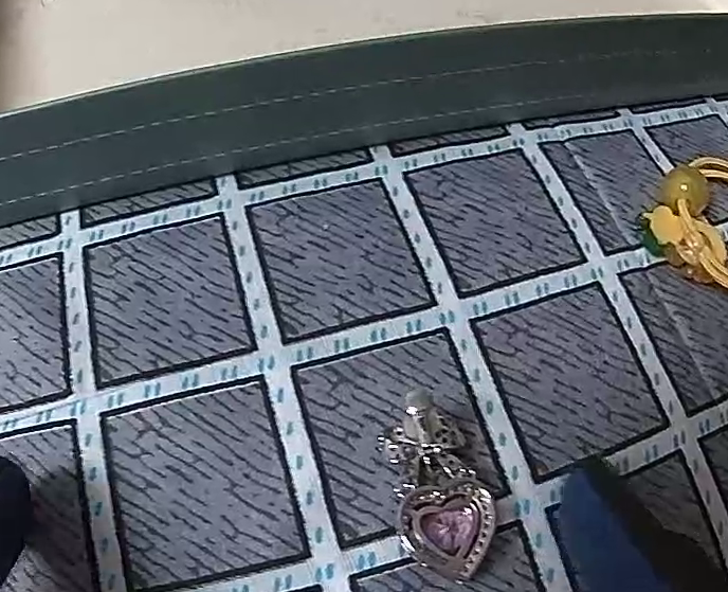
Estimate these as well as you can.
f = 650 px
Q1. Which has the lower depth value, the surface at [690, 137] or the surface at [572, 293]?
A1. The surface at [572, 293].

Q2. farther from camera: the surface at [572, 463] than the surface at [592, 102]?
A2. No.

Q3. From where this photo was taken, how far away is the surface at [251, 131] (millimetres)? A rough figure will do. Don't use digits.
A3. One hundred forty-three millimetres.

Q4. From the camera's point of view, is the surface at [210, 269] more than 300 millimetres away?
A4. No.

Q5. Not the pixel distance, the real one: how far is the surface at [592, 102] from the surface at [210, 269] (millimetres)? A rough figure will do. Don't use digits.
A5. One hundred fifteen millimetres.

